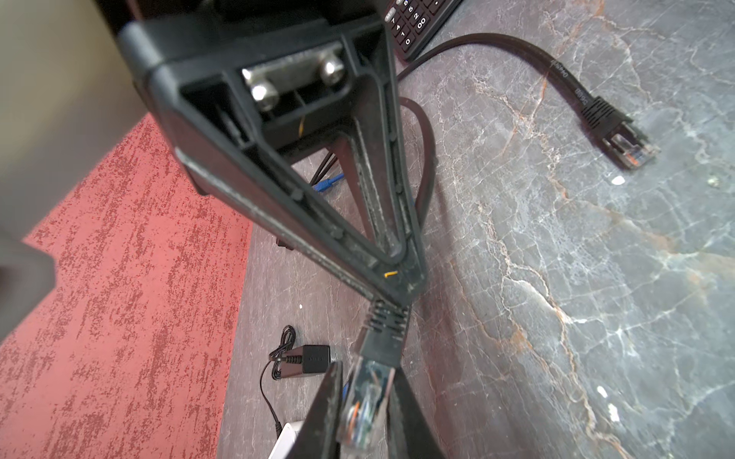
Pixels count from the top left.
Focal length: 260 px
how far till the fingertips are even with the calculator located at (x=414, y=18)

Around 0.310 metres

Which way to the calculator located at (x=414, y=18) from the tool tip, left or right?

Right

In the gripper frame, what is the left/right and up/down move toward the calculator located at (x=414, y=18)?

0.063 metres right and 0.157 metres up

